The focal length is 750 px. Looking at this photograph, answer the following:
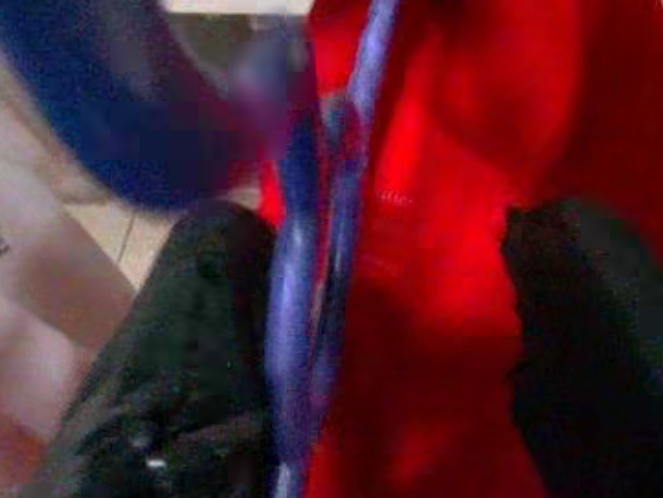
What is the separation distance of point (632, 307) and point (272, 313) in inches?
1.33

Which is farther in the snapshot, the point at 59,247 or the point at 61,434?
the point at 59,247

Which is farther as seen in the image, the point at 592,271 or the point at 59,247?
the point at 59,247

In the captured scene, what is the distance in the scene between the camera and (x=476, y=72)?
0.503ft

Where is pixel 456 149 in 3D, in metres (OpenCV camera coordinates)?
(0.027, -0.022, 0.161)

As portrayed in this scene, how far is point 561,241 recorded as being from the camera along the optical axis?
8.4 centimetres

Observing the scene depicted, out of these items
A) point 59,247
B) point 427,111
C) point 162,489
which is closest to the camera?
point 162,489

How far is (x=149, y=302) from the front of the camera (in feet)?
0.23

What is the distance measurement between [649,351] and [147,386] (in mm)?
43

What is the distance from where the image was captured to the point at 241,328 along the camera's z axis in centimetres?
7.2

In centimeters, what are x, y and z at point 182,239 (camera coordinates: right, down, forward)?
(-1.6, -0.1, 8.0)

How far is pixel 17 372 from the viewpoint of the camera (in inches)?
12.04

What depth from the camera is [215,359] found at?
6.7 centimetres

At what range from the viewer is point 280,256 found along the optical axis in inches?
2.78

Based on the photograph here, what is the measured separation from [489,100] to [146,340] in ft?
0.35

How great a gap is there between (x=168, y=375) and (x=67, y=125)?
2.3cm

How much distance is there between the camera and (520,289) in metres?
0.09

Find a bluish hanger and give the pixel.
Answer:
(325,208)
